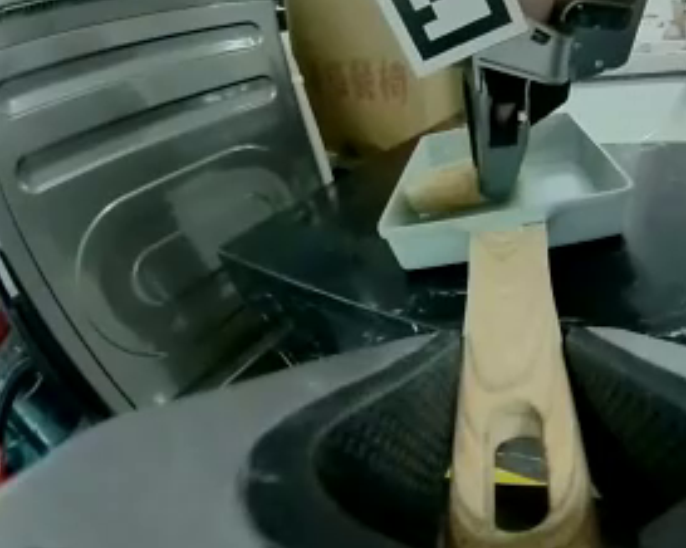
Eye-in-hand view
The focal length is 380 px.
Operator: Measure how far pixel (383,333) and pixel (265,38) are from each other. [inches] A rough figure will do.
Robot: 23in
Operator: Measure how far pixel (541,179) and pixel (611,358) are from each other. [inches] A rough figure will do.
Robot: 10in
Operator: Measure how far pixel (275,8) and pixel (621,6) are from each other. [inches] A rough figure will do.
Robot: 25in
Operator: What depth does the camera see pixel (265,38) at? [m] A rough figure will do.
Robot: 0.61m
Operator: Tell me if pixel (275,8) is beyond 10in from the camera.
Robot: yes
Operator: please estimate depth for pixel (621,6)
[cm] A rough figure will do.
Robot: 14cm
